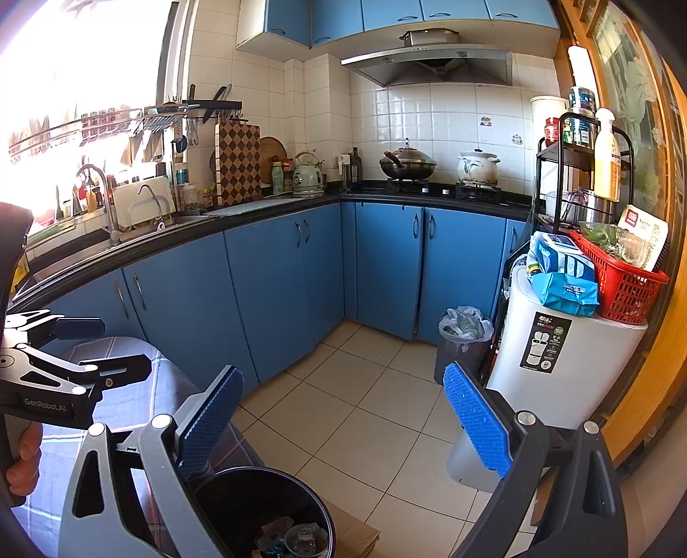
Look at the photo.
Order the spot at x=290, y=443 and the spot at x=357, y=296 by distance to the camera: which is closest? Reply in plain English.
The spot at x=290, y=443 is the nearer one.
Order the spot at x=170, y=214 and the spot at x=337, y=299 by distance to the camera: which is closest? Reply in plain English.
The spot at x=170, y=214 is the nearer one.
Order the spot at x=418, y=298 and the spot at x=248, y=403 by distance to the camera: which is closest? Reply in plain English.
The spot at x=248, y=403 is the nearer one.
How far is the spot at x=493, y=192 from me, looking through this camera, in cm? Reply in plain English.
115 cm from the camera.
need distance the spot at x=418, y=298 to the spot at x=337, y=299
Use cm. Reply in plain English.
About 47 cm apart.
